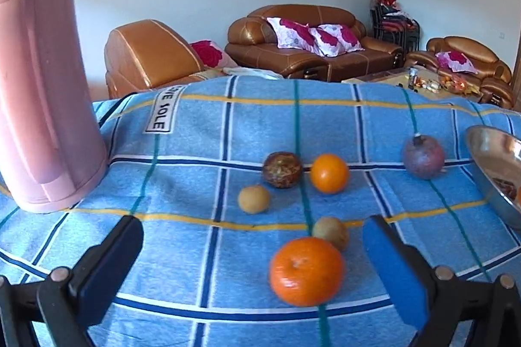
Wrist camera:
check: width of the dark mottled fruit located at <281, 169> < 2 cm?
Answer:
no
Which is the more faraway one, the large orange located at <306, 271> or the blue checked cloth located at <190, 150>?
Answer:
I think the blue checked cloth.
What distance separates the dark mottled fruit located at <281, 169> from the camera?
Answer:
That's 24.7 cm.
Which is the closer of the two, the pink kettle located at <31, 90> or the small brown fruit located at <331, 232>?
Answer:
Looks like the pink kettle.
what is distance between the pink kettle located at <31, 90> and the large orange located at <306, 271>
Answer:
About 20.4 cm.
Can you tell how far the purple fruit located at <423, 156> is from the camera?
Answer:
It's 23.7 cm away.
